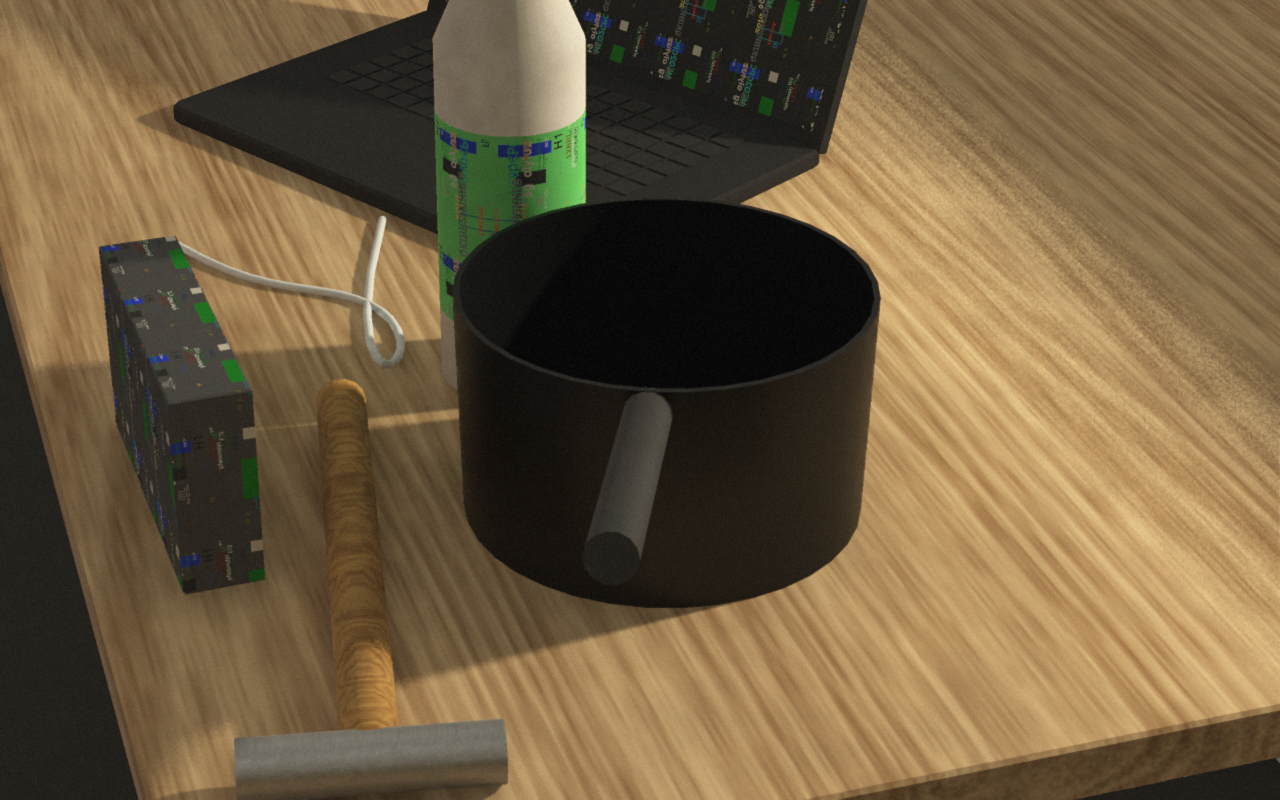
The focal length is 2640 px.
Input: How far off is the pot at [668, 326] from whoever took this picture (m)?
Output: 1.35 m
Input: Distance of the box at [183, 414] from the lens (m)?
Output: 1.17 m
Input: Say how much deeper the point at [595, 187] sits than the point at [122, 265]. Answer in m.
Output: 0.30 m
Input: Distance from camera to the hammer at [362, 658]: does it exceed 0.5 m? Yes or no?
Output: yes
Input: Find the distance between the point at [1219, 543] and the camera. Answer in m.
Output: 1.26 m
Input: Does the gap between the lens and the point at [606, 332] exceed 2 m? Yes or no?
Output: no
